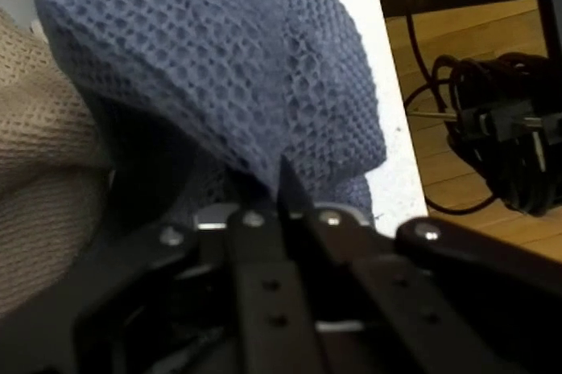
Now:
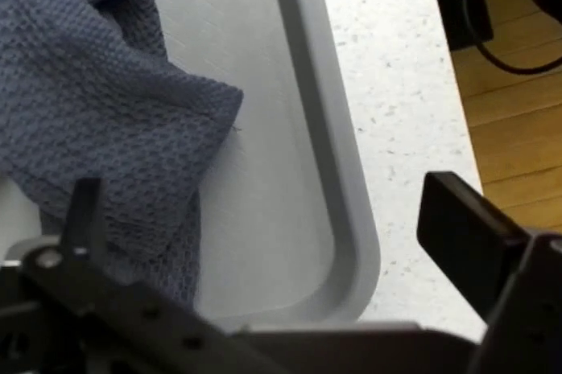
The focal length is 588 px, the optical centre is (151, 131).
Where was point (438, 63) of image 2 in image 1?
hidden
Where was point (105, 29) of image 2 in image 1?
hidden
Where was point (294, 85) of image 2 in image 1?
hidden
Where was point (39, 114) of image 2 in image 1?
hidden
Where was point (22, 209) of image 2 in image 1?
hidden
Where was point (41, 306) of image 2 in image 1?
on the gripper
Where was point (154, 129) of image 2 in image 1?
hidden
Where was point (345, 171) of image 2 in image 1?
hidden
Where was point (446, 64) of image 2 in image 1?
hidden
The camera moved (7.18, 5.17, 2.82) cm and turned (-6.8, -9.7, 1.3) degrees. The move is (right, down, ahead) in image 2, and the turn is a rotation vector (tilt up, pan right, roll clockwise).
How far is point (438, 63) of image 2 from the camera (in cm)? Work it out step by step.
In image 1: hidden, so can't triangulate
Depth by eye ≈ 28.5 cm
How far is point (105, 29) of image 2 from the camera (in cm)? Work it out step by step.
In image 1: hidden, so can't triangulate
Depth by eye ≈ 22.2 cm
